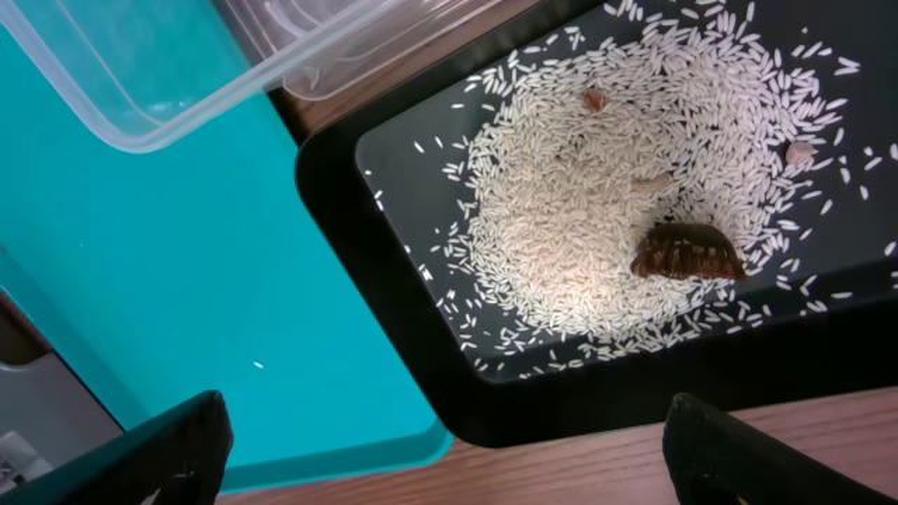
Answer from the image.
[request] Right or left: which way to slide the gripper toward the black tray at [821, 355]?
1: left 2: right
[reply] 2
[request] What advance is still needed to bring the fingertips level with the black tray at [821, 355]?
1: 9.5 centimetres 2: 18.4 centimetres
[reply] 1
